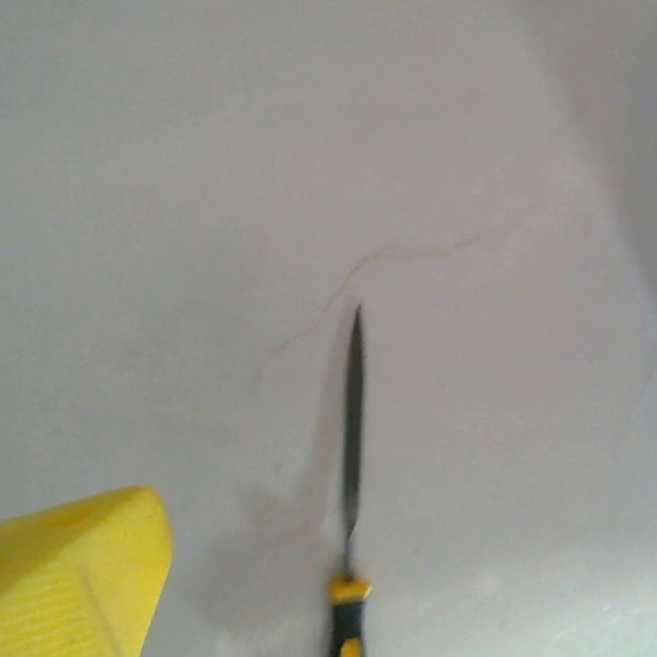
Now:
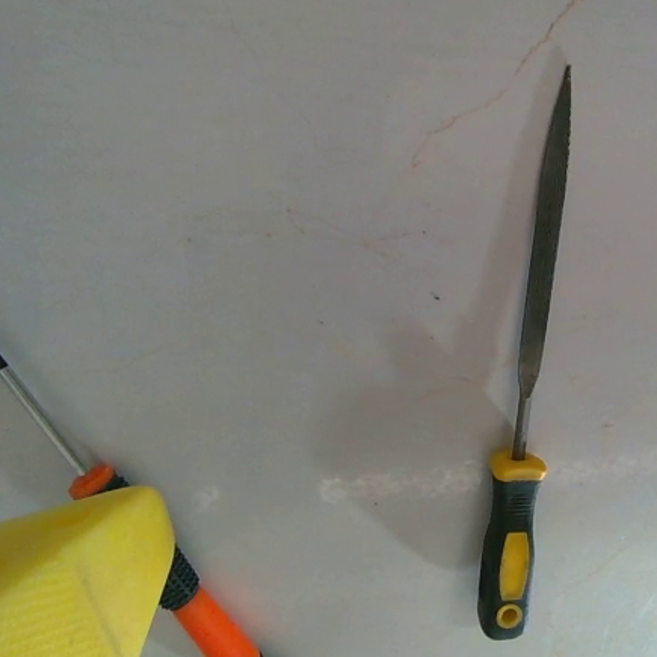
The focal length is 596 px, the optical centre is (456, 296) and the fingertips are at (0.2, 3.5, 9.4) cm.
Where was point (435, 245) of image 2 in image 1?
[274, 432]
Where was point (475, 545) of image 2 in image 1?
out of view
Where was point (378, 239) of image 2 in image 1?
[232, 432]
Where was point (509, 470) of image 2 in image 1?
[343, 591]
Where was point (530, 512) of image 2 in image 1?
[362, 622]
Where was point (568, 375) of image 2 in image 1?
[381, 515]
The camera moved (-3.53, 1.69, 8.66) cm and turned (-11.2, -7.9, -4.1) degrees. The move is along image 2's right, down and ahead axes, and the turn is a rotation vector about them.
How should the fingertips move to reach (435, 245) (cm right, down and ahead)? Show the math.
Same point in image 1: (274, 432)
Lens distortion: small
With the camera's turn undone = (274, 432) rotated by (11.2, 7.9, 4.1) degrees = (359, 301)
Shift in x = 359 - 435 = -76 px
Pixels from centre = 359 - 456 = -97 px
Depth = (focal length * move right - pixels from centre * move ahead) / shift = (596 * (-3.53) - (-97) * 8.66) / (-76) = (-2103.88 - (-840.02)) / (-76) = -1263.86 / (-76) = 16.6 cm
Right of the camera = (x - centre x) * depth / focal length = (435 - 456) * 16.6 / 596 = -0.6 cm
Down from the camera = (y - centre y) * depth / focal length = (245 - 296) * 16.6 / 596 = -1.4 cm
Offset = (right, down, depth) - fingertips = (-0.6, -1.4, 16.6) - (0.2, 3.5, 9.4) = (-0.8, -4.9, 7.2) cm
Between the fingers? no
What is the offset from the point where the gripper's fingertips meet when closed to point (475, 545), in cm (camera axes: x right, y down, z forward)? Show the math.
Same point in image 1: out of view, so can't triangulate
Estimated depth ~ 19.4 cm
Right of the camera = (x - centre x) * depth / focal length = (475 - 456) * 19.4 / 596 = 0.6 cm
Down from the camera = (y - centre y) * depth / focal length = (545 - 296) * 19.4 / 596 = 8.1 cm
Offset = (right, down, depth) - fingertips = (0.6, 8.1, 19.4) - (0.2, 3.5, 9.4) = (0.4, 4.6, 10.0) cm
Between the fingers? no
